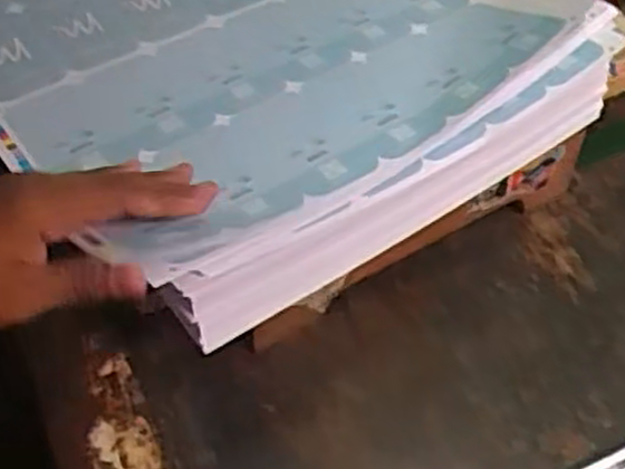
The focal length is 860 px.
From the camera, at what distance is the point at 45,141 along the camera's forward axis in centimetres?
53.9

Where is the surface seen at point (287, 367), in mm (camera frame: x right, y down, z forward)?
(-20, 104, 685)

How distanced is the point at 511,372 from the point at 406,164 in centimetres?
23.8

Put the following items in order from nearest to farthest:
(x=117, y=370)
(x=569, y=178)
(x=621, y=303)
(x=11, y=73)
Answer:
(x=11, y=73), (x=117, y=370), (x=621, y=303), (x=569, y=178)

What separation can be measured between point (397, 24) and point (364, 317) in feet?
0.807

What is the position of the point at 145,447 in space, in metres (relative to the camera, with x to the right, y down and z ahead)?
(-0.118, 0.150, 0.623)

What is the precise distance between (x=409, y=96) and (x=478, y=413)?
25.9cm

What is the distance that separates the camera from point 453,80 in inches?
22.13

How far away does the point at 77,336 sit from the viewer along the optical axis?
0.672 m

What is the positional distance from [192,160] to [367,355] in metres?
0.253

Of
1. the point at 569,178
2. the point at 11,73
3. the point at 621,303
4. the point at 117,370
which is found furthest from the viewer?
the point at 569,178

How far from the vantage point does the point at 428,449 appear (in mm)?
644

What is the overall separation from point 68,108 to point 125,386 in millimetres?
217

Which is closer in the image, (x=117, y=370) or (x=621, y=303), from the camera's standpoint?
(x=117, y=370)

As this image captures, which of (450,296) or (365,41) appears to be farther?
(450,296)

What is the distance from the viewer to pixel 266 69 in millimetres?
581

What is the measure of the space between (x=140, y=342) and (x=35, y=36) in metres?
0.244

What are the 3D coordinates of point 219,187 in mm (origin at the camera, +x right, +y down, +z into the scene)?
(-54, -28, 503)

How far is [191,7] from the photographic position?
25.18 inches

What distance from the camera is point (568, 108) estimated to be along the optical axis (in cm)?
62.2

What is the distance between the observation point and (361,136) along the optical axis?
0.531 meters

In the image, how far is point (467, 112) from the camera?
533 millimetres

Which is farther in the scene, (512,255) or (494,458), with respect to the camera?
(512,255)
